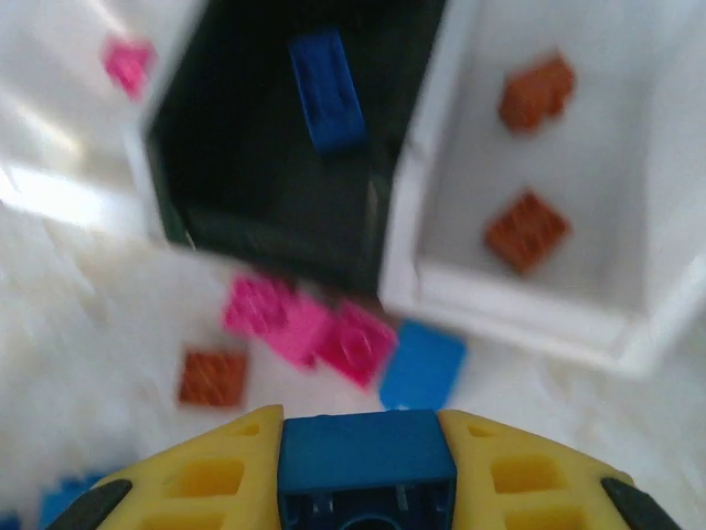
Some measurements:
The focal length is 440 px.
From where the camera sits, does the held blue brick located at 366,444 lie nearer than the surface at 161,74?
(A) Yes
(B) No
A
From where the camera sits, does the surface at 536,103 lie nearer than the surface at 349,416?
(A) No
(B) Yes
A
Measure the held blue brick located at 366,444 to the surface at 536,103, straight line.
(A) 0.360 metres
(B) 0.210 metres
B
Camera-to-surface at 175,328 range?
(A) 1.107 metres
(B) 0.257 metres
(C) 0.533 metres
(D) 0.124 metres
B
